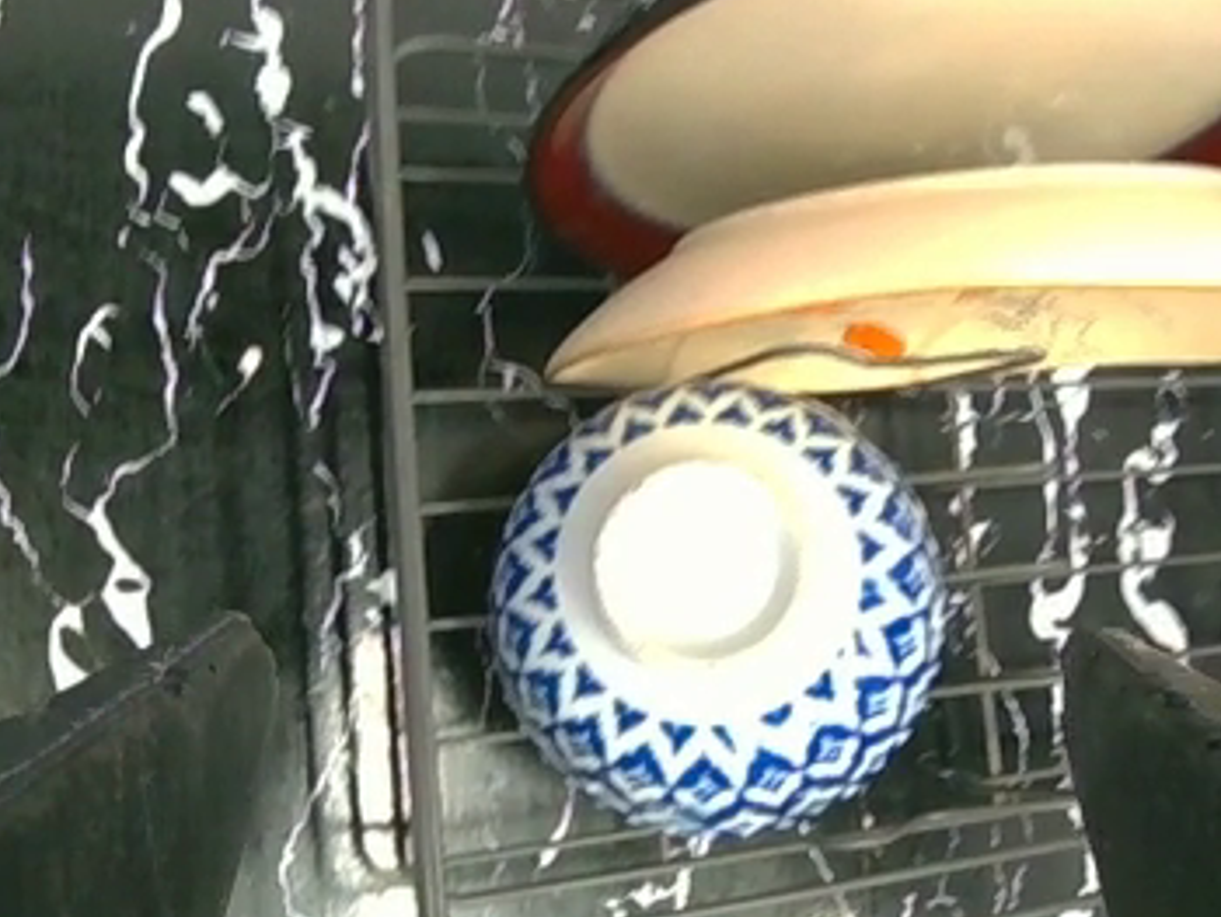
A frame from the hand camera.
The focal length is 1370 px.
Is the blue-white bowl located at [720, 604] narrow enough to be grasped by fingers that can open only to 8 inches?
Yes.
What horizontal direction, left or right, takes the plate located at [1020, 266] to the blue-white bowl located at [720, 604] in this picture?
Left.
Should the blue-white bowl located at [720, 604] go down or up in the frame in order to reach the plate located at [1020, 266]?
Up.
